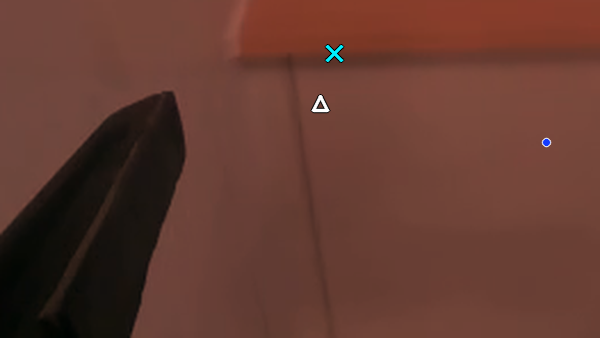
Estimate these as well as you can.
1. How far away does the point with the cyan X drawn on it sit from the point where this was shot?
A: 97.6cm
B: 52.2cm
B
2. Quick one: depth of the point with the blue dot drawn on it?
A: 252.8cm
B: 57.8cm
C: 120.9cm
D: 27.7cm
B
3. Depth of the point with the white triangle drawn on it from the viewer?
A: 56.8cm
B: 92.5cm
A
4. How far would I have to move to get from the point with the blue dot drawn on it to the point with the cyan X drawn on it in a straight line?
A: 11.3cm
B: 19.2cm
B
